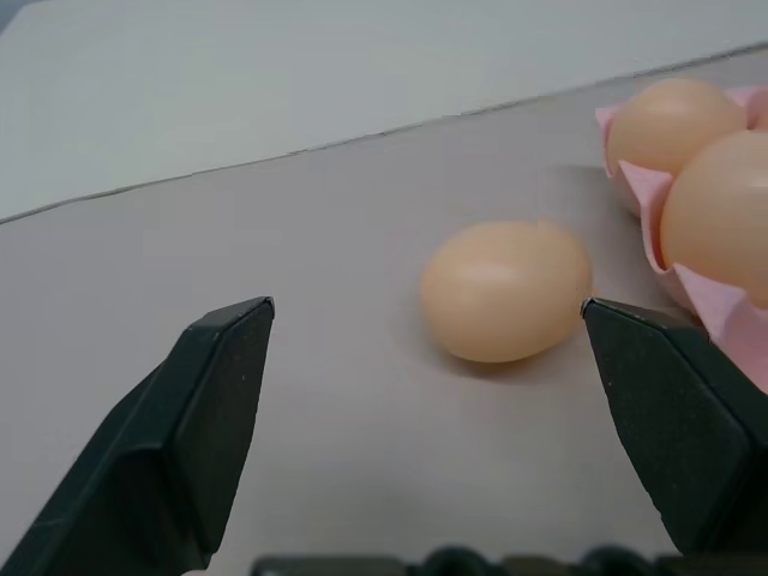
A gripper closing on the egg needs an opening of about 4 centimetres.
The distance from the camera to the egg is 11 centimetres.
